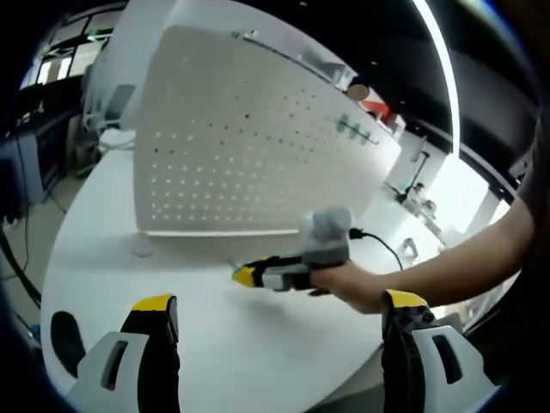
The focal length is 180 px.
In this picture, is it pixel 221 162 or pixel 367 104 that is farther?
pixel 367 104

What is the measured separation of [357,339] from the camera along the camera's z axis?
27.7 cm

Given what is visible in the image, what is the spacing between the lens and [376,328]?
31.1cm

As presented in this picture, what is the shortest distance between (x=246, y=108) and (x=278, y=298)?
331 mm

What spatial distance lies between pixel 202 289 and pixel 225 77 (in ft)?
1.093

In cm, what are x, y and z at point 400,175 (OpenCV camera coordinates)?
(340.7, -96.1, 419.8)

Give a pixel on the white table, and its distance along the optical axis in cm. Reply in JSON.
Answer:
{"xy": [129, 206], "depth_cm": 32.9}

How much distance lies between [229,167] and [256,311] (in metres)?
0.252

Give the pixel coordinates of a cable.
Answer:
[357,233]

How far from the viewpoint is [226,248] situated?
369mm

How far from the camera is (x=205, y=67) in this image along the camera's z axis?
18.0cm

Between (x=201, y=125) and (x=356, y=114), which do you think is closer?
(x=201, y=125)

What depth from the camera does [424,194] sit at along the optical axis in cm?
385.1

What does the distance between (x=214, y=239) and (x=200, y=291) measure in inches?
5.17

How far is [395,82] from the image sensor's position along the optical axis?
2.320 m

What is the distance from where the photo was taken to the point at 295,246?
464 millimetres

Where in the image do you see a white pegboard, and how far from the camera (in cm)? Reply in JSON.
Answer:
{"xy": [241, 146], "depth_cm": 28.9}

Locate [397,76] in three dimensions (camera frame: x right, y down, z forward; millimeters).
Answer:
(2183, -2443, 2091)

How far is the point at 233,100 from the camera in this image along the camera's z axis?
232 millimetres

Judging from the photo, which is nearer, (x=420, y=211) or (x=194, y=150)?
(x=194, y=150)
